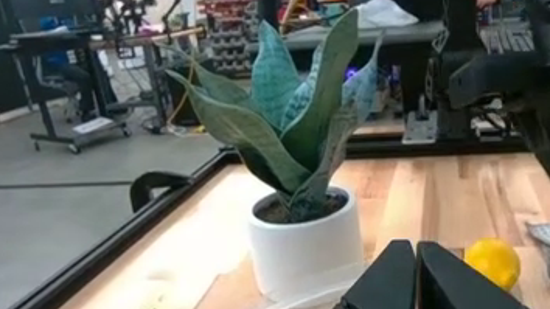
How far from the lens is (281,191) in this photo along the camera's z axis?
0.413 meters

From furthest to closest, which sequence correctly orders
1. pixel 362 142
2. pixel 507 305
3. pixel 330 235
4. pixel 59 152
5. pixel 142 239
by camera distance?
pixel 59 152 → pixel 362 142 → pixel 142 239 → pixel 330 235 → pixel 507 305

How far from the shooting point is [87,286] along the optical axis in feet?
1.610

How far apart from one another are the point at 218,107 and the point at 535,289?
11.12 inches

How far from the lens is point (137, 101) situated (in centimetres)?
420.8

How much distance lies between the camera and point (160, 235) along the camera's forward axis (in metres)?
0.570

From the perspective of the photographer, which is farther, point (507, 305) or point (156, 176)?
point (156, 176)

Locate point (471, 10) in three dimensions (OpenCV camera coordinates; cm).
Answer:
(25.3, -18.7, 62.2)

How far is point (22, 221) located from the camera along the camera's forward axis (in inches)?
113.07

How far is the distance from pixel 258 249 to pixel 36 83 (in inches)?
166.61

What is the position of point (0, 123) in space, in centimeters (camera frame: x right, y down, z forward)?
(-240.3, -26.7, 500.9)

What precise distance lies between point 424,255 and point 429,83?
2.351 ft

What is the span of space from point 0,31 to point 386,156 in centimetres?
462.0

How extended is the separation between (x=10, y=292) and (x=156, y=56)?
2332 mm

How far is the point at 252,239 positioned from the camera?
41.6cm

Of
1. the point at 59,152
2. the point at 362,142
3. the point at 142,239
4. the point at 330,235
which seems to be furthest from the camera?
the point at 59,152

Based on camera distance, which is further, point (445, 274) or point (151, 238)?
point (151, 238)

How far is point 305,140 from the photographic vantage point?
1.286ft

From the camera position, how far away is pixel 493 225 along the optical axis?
1.565 feet

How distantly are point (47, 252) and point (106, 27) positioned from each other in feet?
7.501

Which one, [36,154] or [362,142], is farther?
[36,154]

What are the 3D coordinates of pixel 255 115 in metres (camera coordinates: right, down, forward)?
(-0.011, -0.026, 0.355)

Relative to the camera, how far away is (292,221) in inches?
16.47
